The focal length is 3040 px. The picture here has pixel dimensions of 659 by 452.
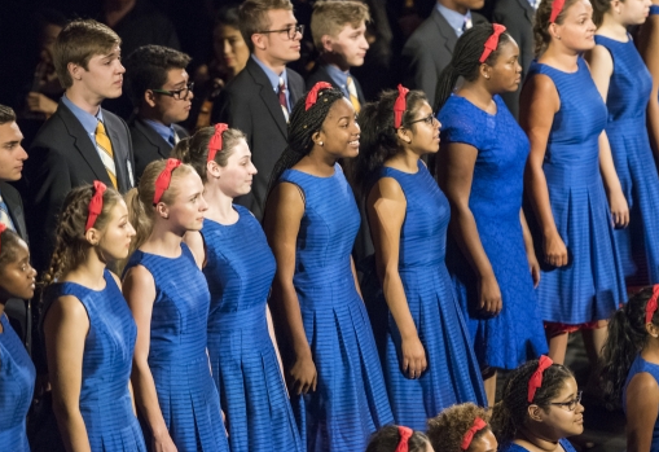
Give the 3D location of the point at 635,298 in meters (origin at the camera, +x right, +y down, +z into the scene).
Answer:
(1.05, 0.25, 10.40)

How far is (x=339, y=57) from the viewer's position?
12.4m

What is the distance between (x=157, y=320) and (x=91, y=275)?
55cm

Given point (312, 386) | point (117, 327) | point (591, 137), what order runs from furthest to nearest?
point (591, 137) > point (312, 386) > point (117, 327)

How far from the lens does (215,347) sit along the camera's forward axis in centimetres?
939

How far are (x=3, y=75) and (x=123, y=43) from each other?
58 centimetres

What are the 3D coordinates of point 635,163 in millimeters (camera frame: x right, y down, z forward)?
(1288, -262, 12799)

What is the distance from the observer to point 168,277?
8.77 meters

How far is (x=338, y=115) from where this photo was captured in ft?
32.3

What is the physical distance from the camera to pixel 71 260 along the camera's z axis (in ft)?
27.4

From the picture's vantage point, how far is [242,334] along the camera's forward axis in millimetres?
9362

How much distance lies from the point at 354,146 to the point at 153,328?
131cm

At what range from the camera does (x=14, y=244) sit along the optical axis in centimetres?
818

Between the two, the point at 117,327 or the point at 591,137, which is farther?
the point at 591,137

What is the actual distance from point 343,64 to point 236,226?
10.4 feet

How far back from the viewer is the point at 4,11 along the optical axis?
551 inches

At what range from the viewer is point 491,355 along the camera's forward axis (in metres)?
11.1

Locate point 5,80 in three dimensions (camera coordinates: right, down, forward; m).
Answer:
(-1.43, -0.64, 13.44)

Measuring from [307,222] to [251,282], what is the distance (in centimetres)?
54

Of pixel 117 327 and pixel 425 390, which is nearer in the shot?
pixel 117 327

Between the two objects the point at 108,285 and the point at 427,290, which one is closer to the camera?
the point at 108,285

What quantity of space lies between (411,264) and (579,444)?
1.62 metres

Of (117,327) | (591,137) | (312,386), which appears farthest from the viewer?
(591,137)
